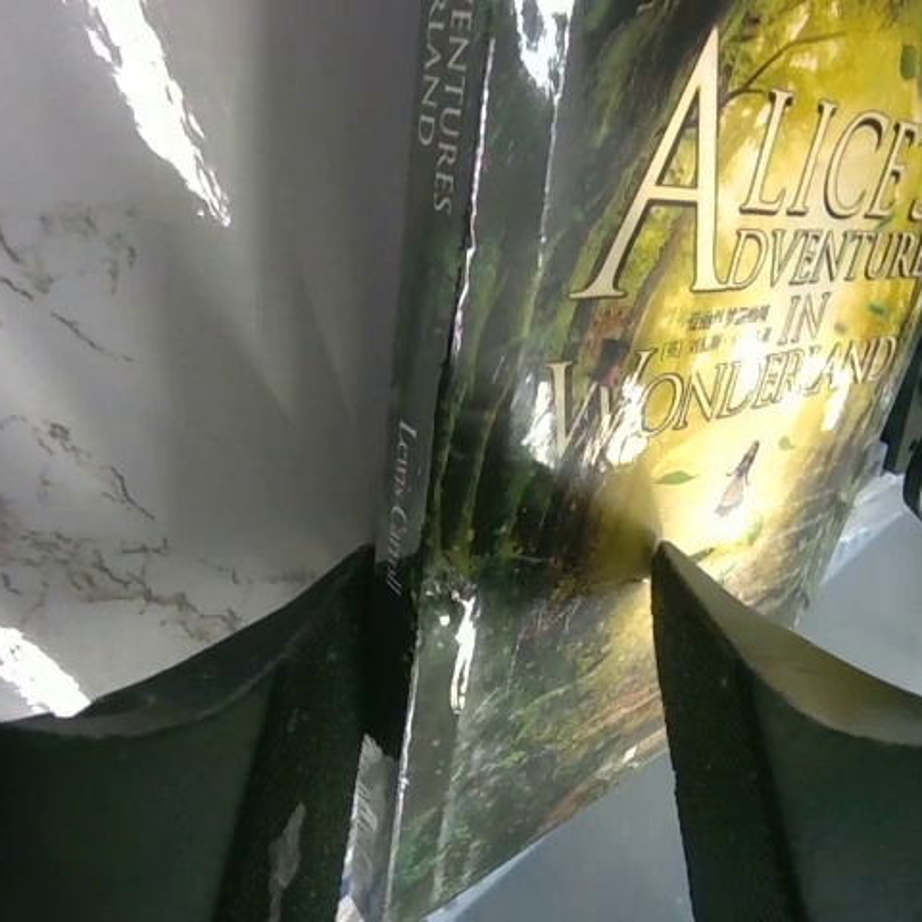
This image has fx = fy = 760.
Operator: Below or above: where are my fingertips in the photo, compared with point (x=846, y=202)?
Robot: below
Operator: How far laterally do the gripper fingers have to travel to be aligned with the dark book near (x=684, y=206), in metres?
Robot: 0.025 metres to the right
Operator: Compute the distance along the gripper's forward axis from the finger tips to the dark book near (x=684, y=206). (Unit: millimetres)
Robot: 16 millimetres
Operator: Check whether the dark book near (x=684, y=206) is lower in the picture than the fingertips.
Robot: no
